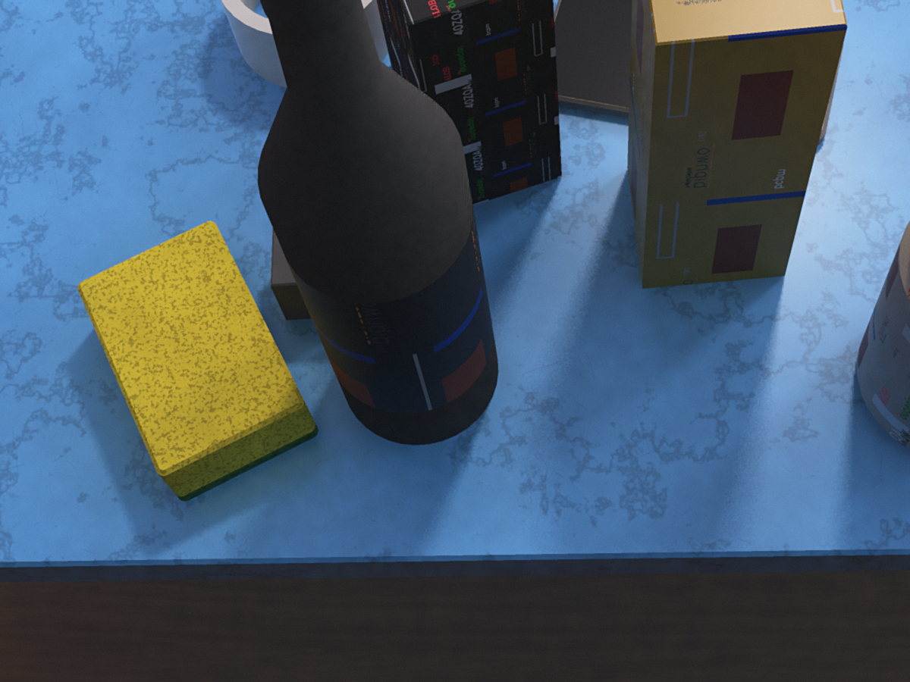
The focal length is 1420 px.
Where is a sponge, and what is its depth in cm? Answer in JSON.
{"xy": [196, 361], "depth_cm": 65.2}
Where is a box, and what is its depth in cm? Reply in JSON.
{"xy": [725, 131], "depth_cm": 56.7}
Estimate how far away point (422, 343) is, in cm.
57.0
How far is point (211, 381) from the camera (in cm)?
64.7
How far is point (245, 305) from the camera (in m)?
0.66
